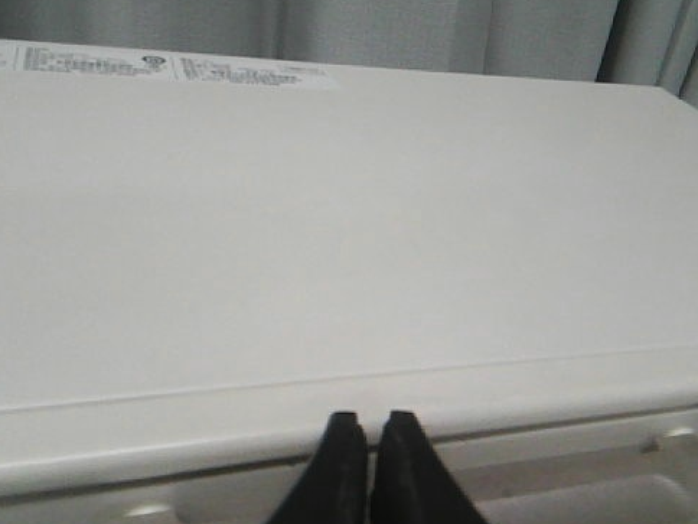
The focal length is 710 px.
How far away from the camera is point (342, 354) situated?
0.15 m

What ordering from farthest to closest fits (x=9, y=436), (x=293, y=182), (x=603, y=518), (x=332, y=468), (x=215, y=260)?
(x=293, y=182) > (x=215, y=260) > (x=603, y=518) > (x=9, y=436) > (x=332, y=468)

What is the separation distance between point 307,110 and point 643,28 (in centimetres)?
31.0

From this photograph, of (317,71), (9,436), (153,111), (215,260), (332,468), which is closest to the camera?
(332,468)

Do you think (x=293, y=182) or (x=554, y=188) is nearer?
(x=293, y=182)

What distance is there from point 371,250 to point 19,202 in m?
0.09

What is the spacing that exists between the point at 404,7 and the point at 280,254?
10.06 inches

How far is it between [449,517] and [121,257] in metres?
0.11

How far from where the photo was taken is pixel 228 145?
0.726ft

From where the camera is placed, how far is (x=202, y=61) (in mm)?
281

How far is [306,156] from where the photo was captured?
22.5cm

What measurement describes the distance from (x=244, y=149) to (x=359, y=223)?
0.05 m

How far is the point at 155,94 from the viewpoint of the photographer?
0.24m

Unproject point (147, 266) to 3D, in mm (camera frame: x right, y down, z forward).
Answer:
(-45, 1, 161)

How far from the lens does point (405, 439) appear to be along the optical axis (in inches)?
3.87

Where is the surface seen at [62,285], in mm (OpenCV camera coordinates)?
(-60, 5, 151)

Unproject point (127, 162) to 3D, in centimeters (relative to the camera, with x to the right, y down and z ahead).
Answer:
(-6.2, -2.8, 20.1)

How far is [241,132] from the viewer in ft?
0.76

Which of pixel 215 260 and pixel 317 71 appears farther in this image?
pixel 317 71

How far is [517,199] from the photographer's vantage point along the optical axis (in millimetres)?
223

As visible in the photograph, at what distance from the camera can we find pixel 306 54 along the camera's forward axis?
0.40 meters

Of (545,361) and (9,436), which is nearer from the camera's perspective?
(9,436)

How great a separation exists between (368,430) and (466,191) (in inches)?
4.43
